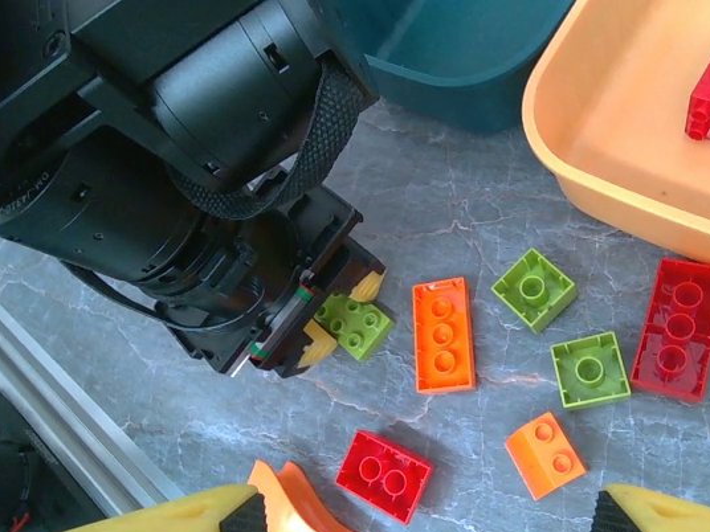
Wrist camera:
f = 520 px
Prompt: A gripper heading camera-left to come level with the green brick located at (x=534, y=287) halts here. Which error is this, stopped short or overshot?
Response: Overshot.

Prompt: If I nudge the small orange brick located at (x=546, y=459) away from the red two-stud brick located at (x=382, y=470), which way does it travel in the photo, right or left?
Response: Right.

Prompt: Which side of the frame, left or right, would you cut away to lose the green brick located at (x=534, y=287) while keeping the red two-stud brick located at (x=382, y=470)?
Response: Right.

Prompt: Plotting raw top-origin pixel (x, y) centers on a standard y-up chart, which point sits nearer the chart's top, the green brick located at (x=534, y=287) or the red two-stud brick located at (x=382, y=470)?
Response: The red two-stud brick.

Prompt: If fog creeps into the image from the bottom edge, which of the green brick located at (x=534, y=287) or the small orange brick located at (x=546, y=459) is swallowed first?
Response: The small orange brick.

